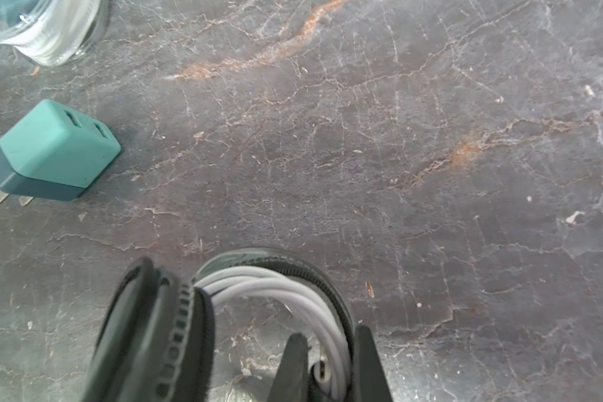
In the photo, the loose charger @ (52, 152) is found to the left of the gripper.
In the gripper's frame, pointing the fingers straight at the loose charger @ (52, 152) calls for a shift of 14 cm to the left and 3 cm up.
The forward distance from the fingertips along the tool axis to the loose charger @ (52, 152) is 8 cm.
